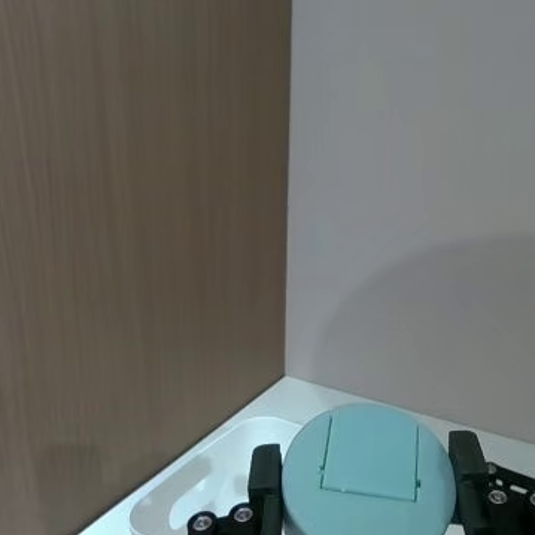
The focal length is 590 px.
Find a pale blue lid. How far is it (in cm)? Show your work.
Position in the image: (367, 474)
Edges: (284, 498), (454, 487)
Size in the image = √((454 − 284)² + (498 − 487)²) = 170 px
Real size ≈ 4.8 cm
Depth = focal length × real size / size in the image = 590 × 4.8 / 170 = 16.7 cm
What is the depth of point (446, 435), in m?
0.79
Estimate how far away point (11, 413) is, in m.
0.50
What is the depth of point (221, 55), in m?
0.65
